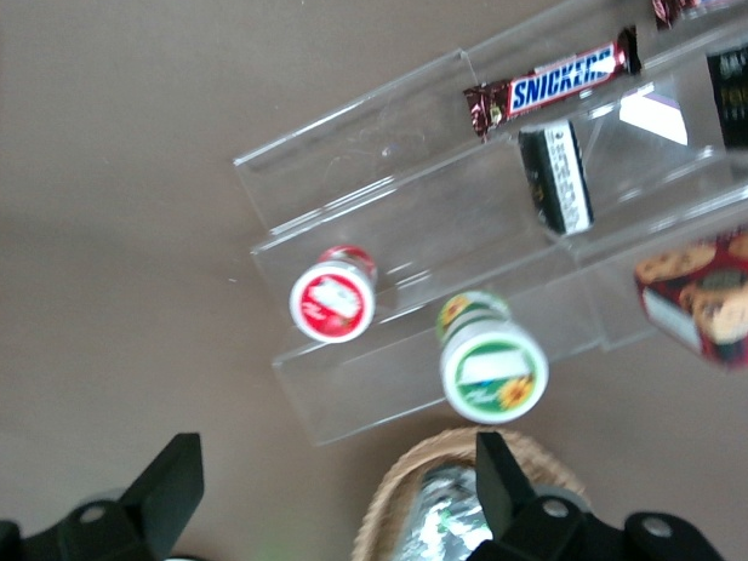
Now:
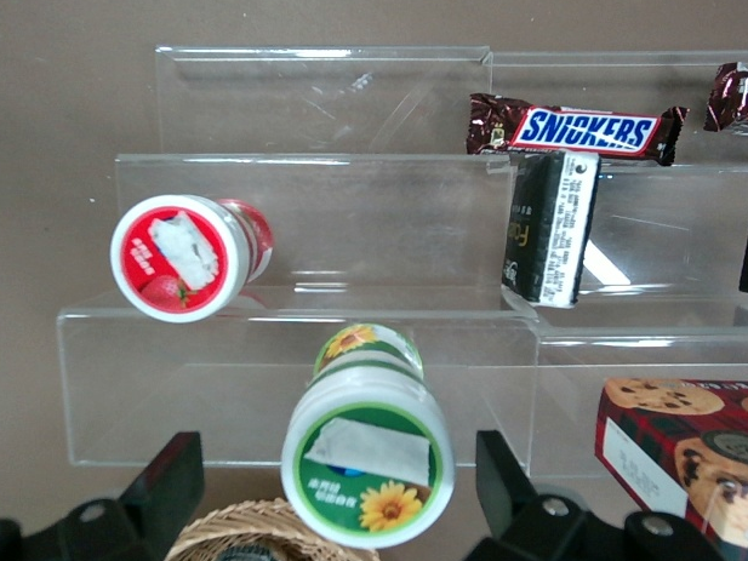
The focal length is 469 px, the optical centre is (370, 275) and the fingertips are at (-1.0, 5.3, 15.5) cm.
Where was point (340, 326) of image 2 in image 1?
[442, 301]
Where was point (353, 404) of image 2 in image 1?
[472, 347]
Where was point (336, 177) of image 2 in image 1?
[395, 201]
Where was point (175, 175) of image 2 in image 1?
[291, 246]
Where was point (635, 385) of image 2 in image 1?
[655, 261]
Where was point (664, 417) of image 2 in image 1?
[673, 278]
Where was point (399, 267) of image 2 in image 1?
[464, 242]
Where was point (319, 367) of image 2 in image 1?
[442, 333]
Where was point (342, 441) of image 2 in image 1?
[475, 368]
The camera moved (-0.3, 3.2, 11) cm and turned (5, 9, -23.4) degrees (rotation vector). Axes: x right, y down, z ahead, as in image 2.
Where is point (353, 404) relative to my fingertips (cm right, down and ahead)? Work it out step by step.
Match in image 1: (472, 347)
Lens distortion: small
Corrected for the turn = (472, 347) rotated by (-5, -9, 23.4) degrees = (355, 407)
Shift in y = 407 - 404 = 3 px, too small to triangulate
Depth by eye ~ 14.3 cm
Right of the camera = (x - centre x) * depth / focal length = (353 - 370) * 14.3 / 469 = -0.5 cm
Down from the camera = (y - centre y) * depth / focal length = (404 - 275) * 14.3 / 469 = 3.9 cm
From the fingertips = (right, down, depth) - fingertips = (-0.5, 3.9, 14.3) - (-1.0, 5.3, 15.5) = (0.5, -1.4, -1.2) cm
Between the fingers? maybe
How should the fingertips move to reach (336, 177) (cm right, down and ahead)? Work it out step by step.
Match in image 1: (395, 201)
Lens distortion: small
Corrected for the turn = (395, 201) rotated by (-5, -9, 23.4) degrees = (342, 242)
Shift in y = 242 - 177 = 65 px
Pixels from centre = 242 - 275 = -33 px
Depth = (focal length * move down - pixels from centre * move ahead) / shift = (469 * 3.2 - (-33) * 11) / 65 = (1500.8 - (-363)) / 65 = 1863.8 / 65 = 28.7 cm
Right of the camera = (x - centre x) * depth / focal length = (336 - 370) * 28.7 / 469 = -2.1 cm
Down from the camera = (y - centre y) * depth / focal length = (177 - 275) * 28.7 / 469 = -6.0 cm
From the fingertips = (right, down, depth) - fingertips = (-2.1, -6.0, 28.7) - (-1.0, 5.3, 15.5) = (-1.1, -11.3, 13.2) cm
Between the fingers? no
